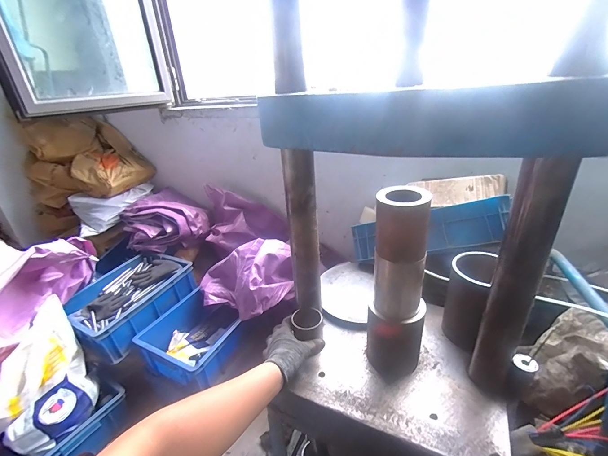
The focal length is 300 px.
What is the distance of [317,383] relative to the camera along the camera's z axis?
0.631 m

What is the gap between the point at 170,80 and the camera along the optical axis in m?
1.348

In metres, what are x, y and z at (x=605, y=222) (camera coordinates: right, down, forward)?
(0.911, -0.016, 0.910)

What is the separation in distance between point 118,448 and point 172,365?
2.139ft

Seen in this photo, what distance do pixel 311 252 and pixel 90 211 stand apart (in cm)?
130.7

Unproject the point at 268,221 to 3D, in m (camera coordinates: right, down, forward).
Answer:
(-0.165, -0.032, 1.394)

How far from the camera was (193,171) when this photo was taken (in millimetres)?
1517

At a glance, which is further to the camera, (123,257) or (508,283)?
(123,257)

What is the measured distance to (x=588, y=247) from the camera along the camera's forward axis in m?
0.928

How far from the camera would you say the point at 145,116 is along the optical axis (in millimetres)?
1394

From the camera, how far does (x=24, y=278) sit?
3.043 ft

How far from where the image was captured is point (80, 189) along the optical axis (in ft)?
4.698

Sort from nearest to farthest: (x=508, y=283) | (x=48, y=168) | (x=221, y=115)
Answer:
1. (x=508, y=283)
2. (x=221, y=115)
3. (x=48, y=168)

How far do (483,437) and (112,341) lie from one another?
3.320 ft

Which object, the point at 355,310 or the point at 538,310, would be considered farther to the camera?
the point at 538,310

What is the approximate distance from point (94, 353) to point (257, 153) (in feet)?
3.123

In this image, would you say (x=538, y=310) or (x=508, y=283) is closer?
(x=508, y=283)

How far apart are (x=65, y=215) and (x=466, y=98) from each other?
1.836 metres

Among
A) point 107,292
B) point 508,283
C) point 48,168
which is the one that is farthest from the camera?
point 48,168

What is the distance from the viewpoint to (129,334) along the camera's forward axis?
98.9 centimetres

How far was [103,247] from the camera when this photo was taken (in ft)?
4.657

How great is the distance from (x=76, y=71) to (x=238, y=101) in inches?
67.64

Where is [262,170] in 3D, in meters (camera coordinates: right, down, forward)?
(-0.191, -0.262, 1.368)
